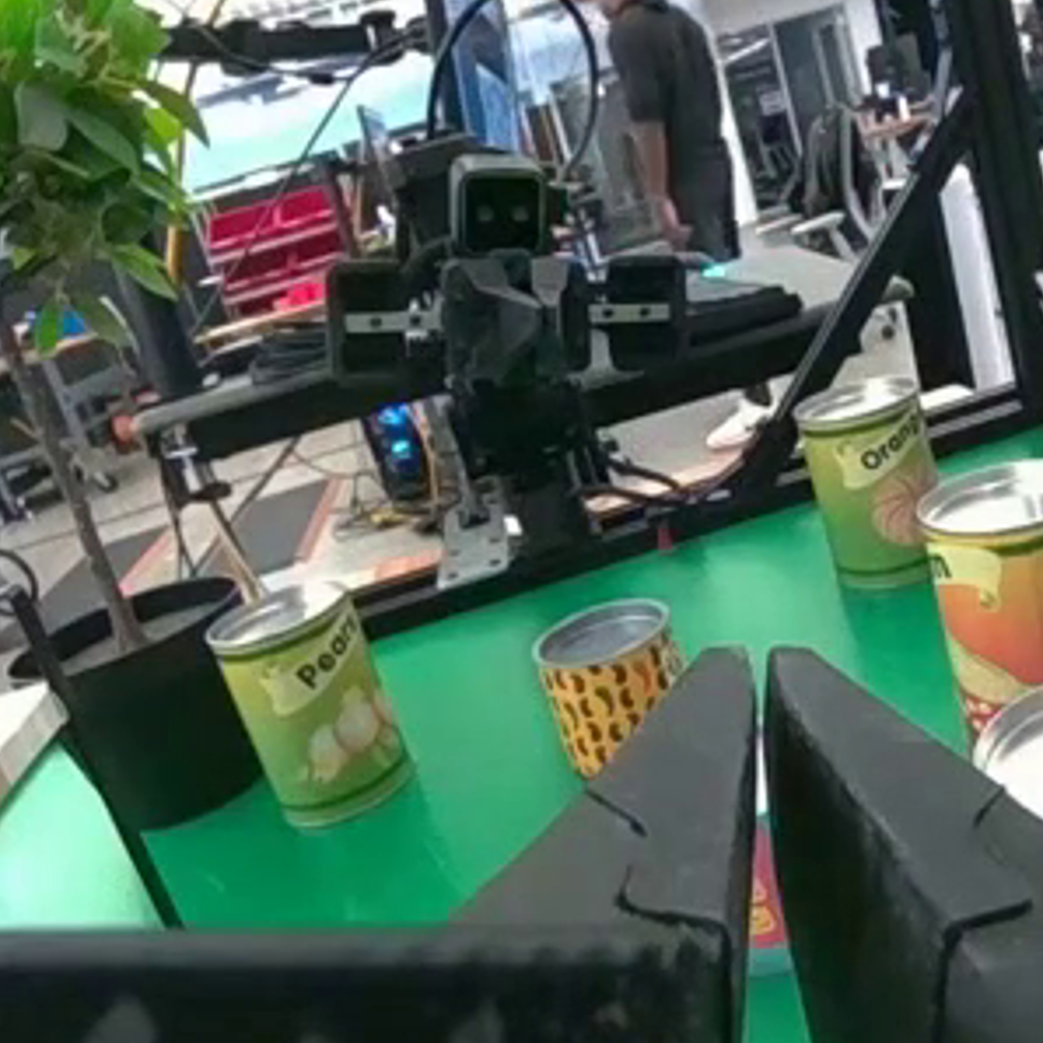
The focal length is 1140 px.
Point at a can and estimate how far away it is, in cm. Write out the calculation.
Pixel: (288, 645)
Opposite edges: (269, 597), (361, 809)
Size in pixels = √((361 − 269)² + (809 − 597)²) = 231 px
Actual size ≈ 11.1 cm
Distance from the camera = focal length × actual size / size in pixels = 1140 × 11.1 / 231 = 54.8 cm
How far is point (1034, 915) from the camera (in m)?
0.06
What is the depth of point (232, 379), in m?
1.28
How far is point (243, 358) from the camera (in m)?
1.29
